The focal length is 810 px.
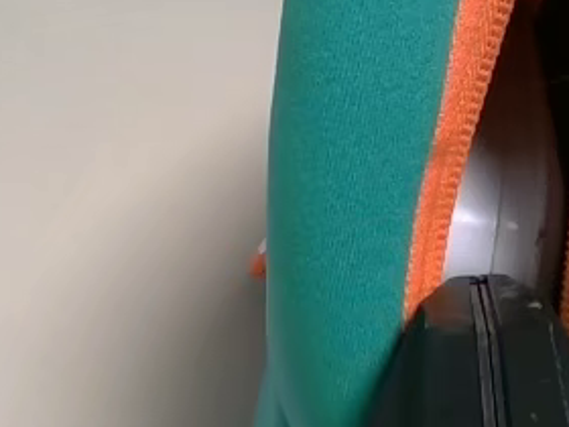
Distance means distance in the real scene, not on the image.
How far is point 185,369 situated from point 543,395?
0.22 meters

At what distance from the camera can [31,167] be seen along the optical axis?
0.37m

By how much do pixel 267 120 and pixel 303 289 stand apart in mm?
324

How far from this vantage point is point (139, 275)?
0.32 metres

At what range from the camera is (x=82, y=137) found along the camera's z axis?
15.35 inches

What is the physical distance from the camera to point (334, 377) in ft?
0.34

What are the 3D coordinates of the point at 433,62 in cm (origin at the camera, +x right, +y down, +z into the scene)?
(1.8, -1.8, 9.5)

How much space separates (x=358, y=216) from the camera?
99 mm

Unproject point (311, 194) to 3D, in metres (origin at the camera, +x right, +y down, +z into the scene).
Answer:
(0.004, -0.002, 0.100)

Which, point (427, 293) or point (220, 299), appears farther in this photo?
point (220, 299)

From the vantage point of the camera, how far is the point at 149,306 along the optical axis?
0.31m

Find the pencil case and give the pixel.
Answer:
(513, 200)

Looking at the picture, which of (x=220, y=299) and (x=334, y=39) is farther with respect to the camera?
(x=220, y=299)

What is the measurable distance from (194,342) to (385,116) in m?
0.21

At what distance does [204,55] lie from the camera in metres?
0.47

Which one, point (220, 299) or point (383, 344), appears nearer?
point (383, 344)

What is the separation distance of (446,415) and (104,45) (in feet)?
1.34

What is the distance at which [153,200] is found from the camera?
0.36 meters
